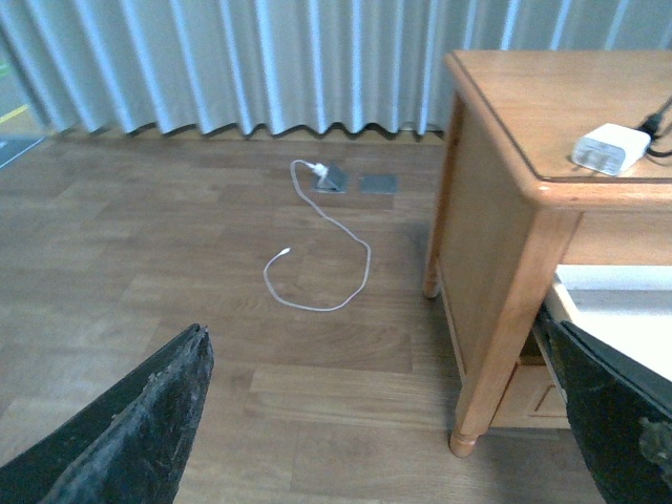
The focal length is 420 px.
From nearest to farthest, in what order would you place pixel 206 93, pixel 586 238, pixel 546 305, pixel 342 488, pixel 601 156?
1. pixel 601 156
2. pixel 586 238
3. pixel 546 305
4. pixel 342 488
5. pixel 206 93

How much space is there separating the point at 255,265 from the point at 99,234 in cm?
48.8

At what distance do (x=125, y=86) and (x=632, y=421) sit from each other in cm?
184.4

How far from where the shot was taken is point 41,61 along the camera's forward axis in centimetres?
152.4

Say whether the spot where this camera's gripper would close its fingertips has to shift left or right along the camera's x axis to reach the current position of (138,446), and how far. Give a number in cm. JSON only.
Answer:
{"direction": "left", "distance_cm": 4.3}

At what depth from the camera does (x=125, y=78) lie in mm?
1545

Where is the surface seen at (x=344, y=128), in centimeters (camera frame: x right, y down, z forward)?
(3.8, -53.5, 173.7)

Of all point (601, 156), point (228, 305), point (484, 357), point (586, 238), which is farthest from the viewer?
point (228, 305)

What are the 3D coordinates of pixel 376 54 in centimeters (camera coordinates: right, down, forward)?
(14.4, -72.0, 147.5)

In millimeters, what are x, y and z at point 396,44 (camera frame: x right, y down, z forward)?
(208, -730, 1428)

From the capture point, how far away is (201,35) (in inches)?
56.15

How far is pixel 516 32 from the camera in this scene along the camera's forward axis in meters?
1.356

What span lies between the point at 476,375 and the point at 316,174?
1008 mm

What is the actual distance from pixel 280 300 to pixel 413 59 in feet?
3.399

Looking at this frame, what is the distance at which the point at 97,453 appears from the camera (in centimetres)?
6.3

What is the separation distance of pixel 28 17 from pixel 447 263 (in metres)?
1.644

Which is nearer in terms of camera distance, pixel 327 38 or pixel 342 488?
pixel 342 488

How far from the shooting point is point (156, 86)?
5.059ft

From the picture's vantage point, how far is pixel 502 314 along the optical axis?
0.430m

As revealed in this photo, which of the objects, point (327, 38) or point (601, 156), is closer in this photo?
point (601, 156)

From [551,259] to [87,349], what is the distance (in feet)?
2.880

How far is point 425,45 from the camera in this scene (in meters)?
1.430

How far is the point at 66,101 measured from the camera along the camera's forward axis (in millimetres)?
1639

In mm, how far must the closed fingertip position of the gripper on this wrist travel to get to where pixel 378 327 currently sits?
797

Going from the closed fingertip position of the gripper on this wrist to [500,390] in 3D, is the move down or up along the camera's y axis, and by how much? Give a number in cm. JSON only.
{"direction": "down", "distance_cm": 14.4}

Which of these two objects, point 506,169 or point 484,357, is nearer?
point 506,169

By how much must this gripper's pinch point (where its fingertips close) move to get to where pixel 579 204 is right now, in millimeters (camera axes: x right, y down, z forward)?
(182, -63, 225)
